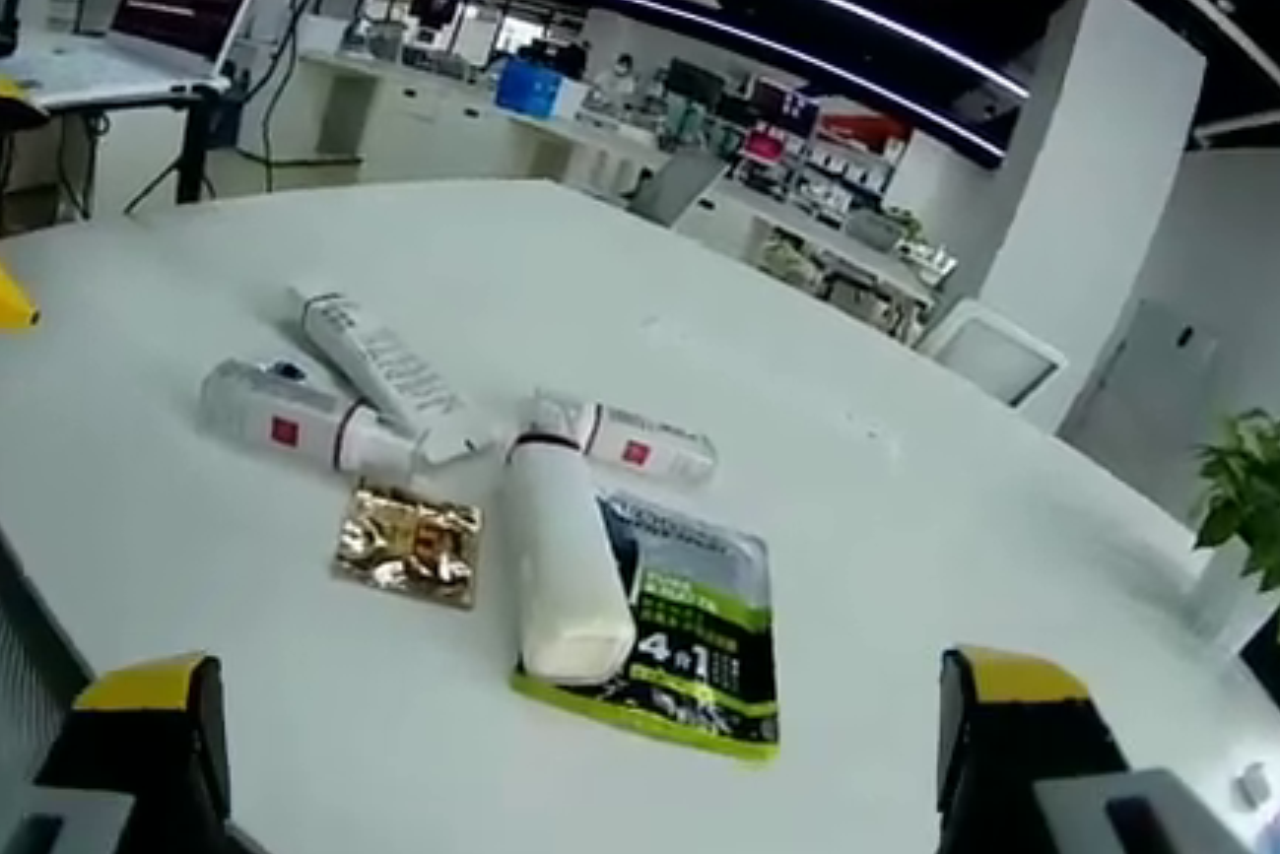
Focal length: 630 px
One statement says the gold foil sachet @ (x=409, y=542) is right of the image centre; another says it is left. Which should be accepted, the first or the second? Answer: The second
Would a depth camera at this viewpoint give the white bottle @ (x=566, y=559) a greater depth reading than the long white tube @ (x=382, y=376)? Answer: No
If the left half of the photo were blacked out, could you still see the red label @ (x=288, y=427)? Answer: No
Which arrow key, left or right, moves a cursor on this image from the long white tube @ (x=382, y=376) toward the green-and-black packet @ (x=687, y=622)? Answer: Right
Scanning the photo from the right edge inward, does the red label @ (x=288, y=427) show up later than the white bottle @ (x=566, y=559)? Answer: Yes
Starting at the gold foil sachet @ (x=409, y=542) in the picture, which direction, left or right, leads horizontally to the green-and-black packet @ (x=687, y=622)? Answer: Right
